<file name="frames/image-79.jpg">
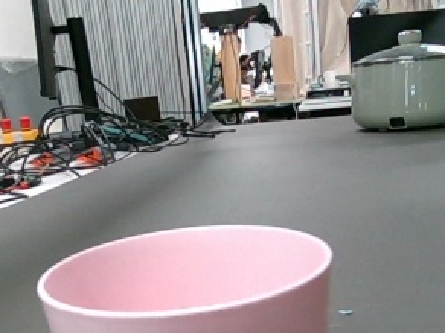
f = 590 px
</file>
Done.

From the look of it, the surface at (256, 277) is 179 mm from the camera.
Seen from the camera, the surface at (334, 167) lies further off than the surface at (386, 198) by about 236 mm.
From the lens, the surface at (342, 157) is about 936 mm away.
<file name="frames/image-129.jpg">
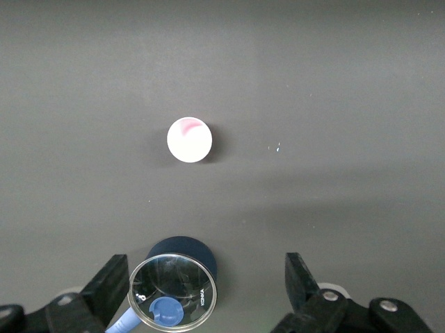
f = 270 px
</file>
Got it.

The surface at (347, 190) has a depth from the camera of 550 mm.
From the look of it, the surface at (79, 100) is 525 mm from the camera.
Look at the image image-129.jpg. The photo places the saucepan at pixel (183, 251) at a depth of 522 mm.
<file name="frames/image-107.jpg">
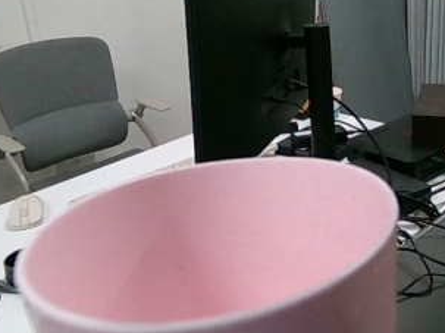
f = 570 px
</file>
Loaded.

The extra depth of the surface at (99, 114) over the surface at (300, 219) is 2068 mm.
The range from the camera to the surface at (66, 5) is 2287 mm.
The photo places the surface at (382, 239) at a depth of 92 mm.
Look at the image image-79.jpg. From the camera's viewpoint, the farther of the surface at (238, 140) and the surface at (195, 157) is the surface at (238, 140).
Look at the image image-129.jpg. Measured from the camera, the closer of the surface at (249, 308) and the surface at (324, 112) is the surface at (324, 112).
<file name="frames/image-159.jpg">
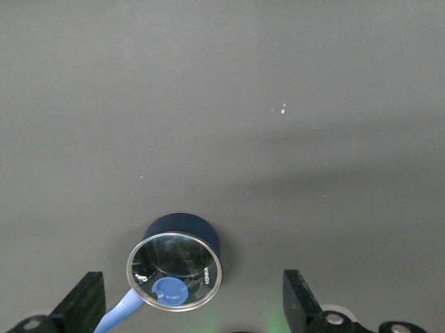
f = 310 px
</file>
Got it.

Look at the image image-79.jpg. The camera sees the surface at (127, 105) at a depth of 1794 mm.
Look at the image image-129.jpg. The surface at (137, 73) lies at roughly 511 mm from the camera.
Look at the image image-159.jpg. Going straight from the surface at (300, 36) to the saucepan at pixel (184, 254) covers 413 mm.
